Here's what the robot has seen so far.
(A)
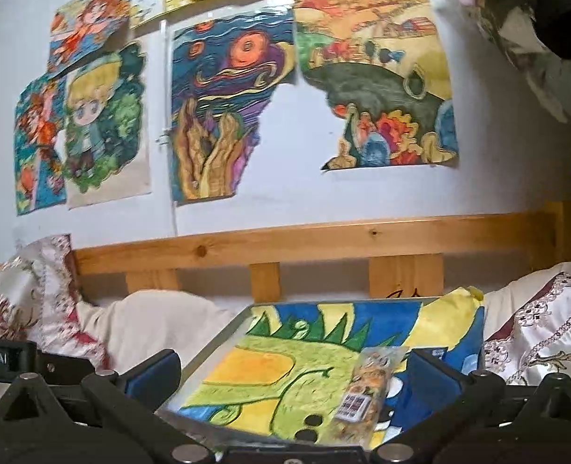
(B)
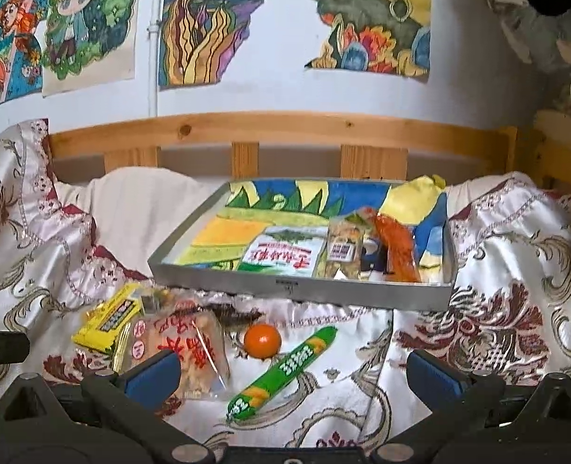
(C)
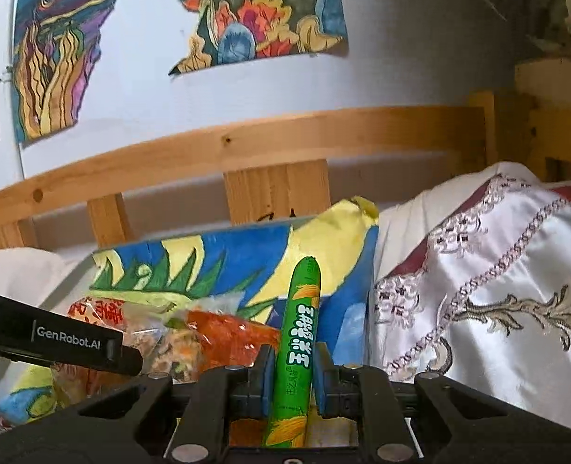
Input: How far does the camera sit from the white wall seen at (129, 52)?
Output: 41.8 cm.
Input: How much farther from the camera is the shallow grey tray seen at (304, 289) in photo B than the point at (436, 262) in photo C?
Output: 12.8 cm.
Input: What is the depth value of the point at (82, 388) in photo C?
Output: 18.4 cm.
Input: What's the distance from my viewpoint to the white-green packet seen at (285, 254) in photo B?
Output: 42.2 cm.
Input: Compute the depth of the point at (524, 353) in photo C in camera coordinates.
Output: 13.4 cm.
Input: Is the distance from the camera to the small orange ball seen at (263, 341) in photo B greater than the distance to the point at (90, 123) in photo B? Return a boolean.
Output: False
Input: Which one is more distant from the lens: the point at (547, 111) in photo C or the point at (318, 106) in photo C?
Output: The point at (318, 106) in photo C.
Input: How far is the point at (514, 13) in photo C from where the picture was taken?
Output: 27.4 cm.
